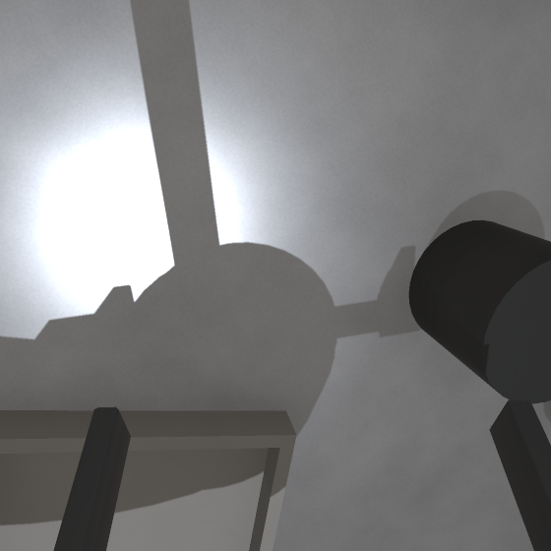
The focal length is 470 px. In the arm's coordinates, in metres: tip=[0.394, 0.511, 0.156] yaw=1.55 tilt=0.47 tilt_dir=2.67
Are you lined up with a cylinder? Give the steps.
Cylinder: pixel (489, 304)
Where the gripper would land: (262, 318)
Gap right in the picture ≈ 0.063 m
Gap up in the picture ≈ 0.017 m
Picture right, in the arm's axes = (cos(yaw), sin(yaw)) = (cos(1.55), sin(1.55)) = (0.021, 1.000)
Picture up, in the arm's axes = (-sin(yaw), cos(yaw)) = (-1.000, 0.021)
Move = gap right · picture right + gap up · picture up = 0.063 · (0.021, 1.000) + 0.017 · (-1.000, 0.021) = (-0.016, 0.063) m
Target = tip + move = (0.394, 0.511) + (-0.016, 0.063) = (0.378, 0.574) m
Length of the move = √((-0.016)² + 0.063²) = 0.065 m
Lined up (within 0.02 m)? 0.065 ≥ 0.02, so no
